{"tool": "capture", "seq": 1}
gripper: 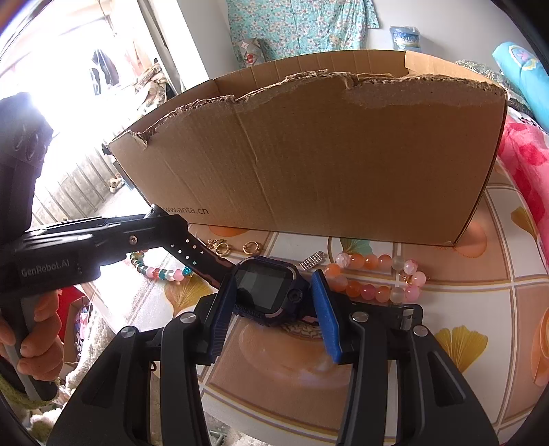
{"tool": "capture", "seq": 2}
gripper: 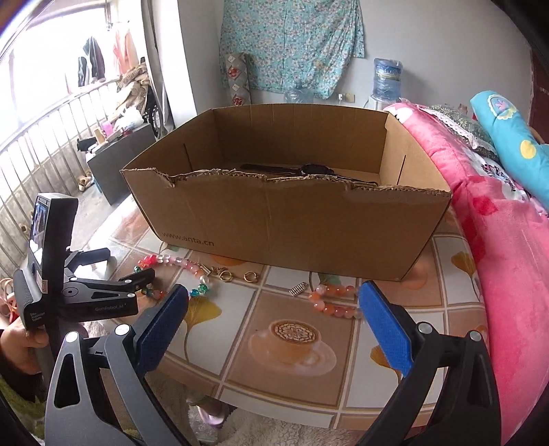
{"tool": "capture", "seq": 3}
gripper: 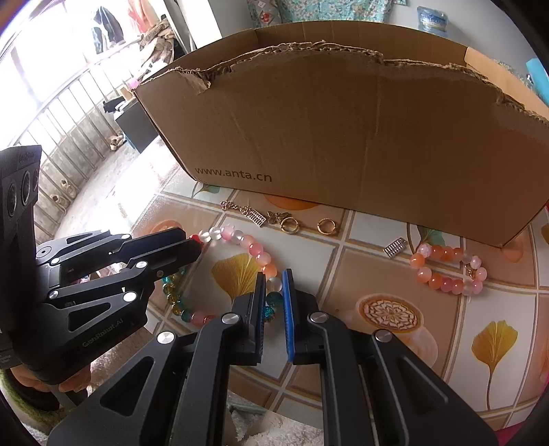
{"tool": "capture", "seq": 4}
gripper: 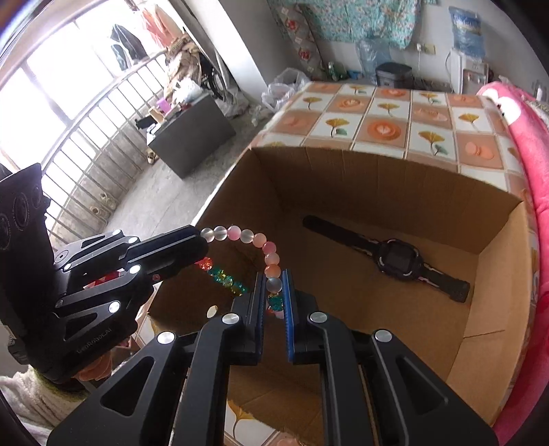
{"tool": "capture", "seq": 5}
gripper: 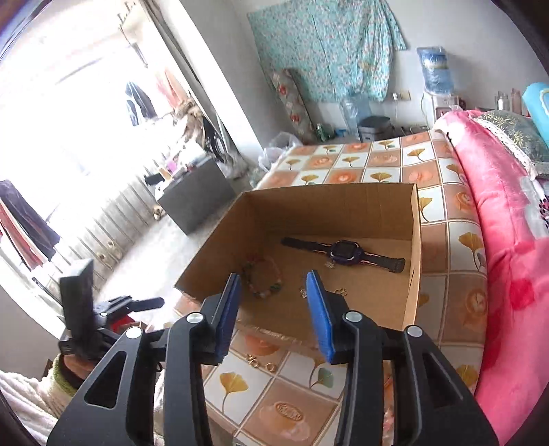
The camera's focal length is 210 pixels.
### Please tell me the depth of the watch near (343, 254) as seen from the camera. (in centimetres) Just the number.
32

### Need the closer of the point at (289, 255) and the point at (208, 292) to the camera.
point at (208, 292)

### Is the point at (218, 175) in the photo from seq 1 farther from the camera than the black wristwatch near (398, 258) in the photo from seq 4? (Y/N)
N

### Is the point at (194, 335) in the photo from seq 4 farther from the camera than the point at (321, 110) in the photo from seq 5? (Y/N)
N

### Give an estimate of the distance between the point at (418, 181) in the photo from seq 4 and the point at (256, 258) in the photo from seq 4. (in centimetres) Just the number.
20

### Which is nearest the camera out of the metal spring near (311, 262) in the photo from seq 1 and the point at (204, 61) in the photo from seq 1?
metal spring near (311, 262) in the photo from seq 1

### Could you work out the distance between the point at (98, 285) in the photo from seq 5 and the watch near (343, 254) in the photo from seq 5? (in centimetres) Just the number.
257

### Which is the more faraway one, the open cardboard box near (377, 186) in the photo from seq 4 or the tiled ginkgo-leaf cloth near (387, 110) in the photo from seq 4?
tiled ginkgo-leaf cloth

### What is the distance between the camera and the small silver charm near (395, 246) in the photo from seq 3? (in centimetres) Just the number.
12

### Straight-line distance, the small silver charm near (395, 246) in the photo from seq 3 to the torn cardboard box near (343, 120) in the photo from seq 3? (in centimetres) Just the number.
9

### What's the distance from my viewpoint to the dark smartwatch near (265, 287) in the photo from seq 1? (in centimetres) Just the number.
12

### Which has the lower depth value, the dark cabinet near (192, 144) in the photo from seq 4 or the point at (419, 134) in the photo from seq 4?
point at (419, 134) in the photo from seq 4

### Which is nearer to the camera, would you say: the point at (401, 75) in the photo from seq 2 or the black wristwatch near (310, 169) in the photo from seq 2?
black wristwatch near (310, 169) in the photo from seq 2

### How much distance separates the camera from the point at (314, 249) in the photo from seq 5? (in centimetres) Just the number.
36

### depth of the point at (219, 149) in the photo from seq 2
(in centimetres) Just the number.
37

